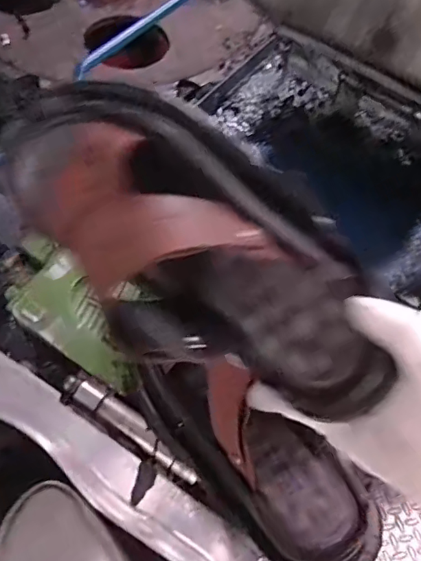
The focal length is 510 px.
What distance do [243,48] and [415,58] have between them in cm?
51.1

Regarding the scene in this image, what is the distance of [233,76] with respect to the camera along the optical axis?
92.7 centimetres

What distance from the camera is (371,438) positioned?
30.6 cm

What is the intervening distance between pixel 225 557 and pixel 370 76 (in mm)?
607

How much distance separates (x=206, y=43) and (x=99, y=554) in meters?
0.954

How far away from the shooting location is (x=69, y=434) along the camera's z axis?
44.7 cm

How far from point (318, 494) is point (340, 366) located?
6.58 inches

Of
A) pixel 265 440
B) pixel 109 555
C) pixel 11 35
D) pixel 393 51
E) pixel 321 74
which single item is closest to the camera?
pixel 109 555

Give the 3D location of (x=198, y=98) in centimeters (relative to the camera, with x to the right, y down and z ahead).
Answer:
(-2.1, -32.6, 91.5)

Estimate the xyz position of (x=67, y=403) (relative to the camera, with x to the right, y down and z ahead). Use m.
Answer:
(-0.132, 0.114, 0.469)

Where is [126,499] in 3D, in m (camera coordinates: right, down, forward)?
(-0.071, 0.184, 0.428)

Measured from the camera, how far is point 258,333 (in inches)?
12.88

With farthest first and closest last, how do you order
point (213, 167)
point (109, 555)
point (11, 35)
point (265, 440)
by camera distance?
1. point (11, 35)
2. point (265, 440)
3. point (109, 555)
4. point (213, 167)

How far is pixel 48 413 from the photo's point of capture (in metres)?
0.460

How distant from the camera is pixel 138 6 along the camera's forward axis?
1064 millimetres

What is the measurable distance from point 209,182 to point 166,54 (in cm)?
83.3

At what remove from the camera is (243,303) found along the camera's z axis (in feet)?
1.082

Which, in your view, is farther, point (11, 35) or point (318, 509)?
point (11, 35)

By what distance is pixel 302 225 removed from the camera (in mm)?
301

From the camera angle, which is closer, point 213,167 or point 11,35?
point 213,167

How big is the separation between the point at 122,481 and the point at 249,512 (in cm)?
11.3

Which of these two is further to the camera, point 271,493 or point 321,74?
point 321,74

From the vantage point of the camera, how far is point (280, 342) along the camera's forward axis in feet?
1.049
